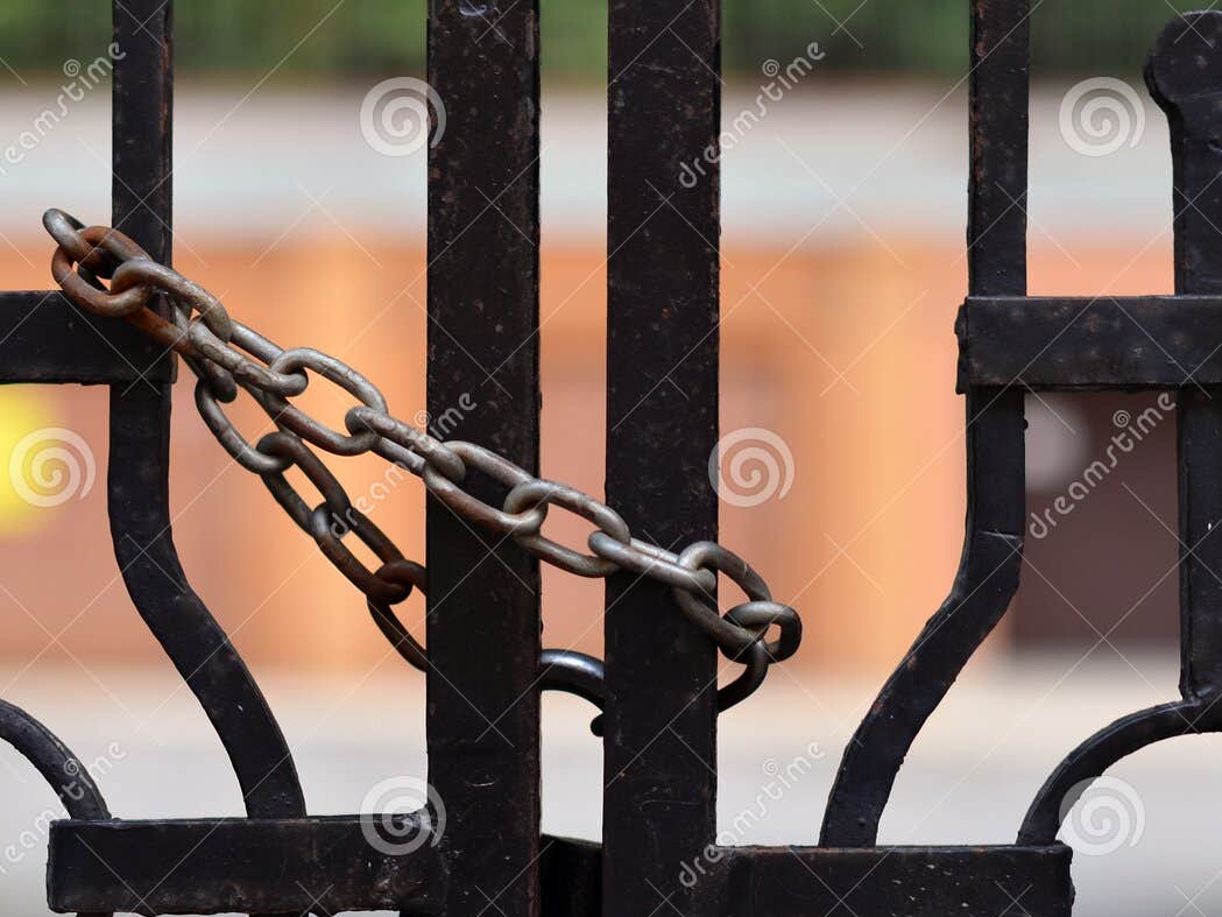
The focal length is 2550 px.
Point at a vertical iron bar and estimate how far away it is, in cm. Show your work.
Location: (1208, 414)
Edge pixels: (1202, 18), (1214, 699)
Apparent size = √((1214 - 1202)² + (699 - 18)²) = 681 px
Physical size ≈ 19.0 cm
Distance from the camera = focal length · physical size / apparent size = 2550 · 19.0 / 681 = 71.1 cm
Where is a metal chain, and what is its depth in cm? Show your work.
Location: (400, 444)
Edge pixels: (53, 265), (785, 656)
Apparent size = √((785 - 53)² + (656 - 265)²) = 830 px
Physical size ≈ 22.4 cm
Distance from the camera = focal length · physical size / apparent size = 2550 · 22.4 / 830 = 68.8 cm
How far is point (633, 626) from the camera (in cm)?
72.2
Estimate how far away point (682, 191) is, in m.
0.718
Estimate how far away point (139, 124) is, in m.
0.709
